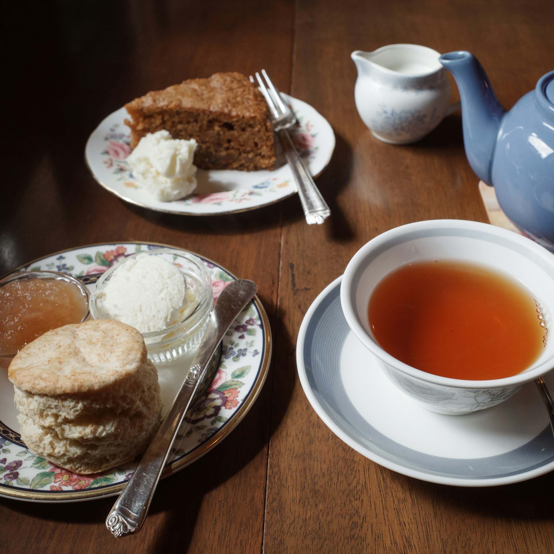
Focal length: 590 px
Between the round scone at <86, 395> and the silver fork, which is at greater depth?
silver fork
From this photo, how wide is the round scone at <86, 395>? Use millimetres. Just the number.
67
How far away from the viewer does the silver butter knife sit? Use millimetres. Just the number.
285
